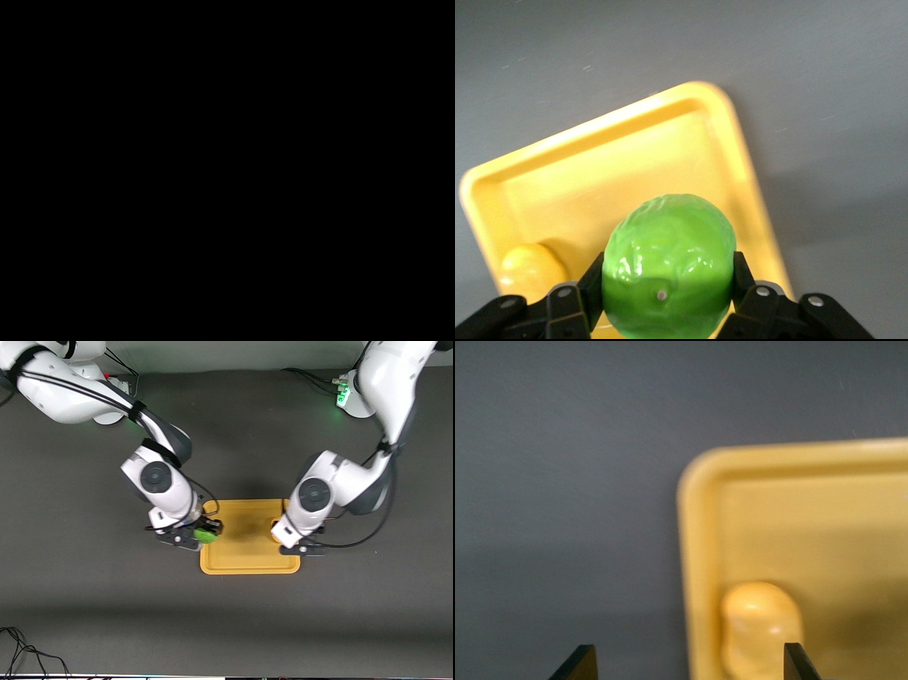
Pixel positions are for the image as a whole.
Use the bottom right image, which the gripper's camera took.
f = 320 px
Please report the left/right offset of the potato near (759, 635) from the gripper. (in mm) Right by 45 mm.
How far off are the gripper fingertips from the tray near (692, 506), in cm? Roughly 12.1 cm.
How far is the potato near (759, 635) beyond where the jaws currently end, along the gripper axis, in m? Roughly 0.072 m.
